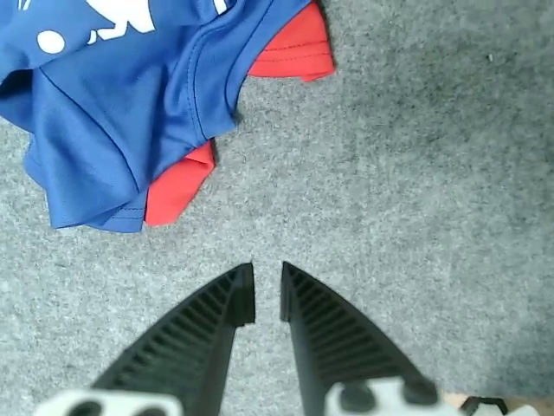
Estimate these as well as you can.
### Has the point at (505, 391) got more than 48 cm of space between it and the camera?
Nope.

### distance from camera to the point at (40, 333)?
30.5 cm.

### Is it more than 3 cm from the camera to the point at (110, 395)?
Yep.

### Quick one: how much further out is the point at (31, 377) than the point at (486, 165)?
9.9 cm.

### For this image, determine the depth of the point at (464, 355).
23.1 cm.

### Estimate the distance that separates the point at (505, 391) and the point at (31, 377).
34.3 cm.

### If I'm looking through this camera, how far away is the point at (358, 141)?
22.7 cm.

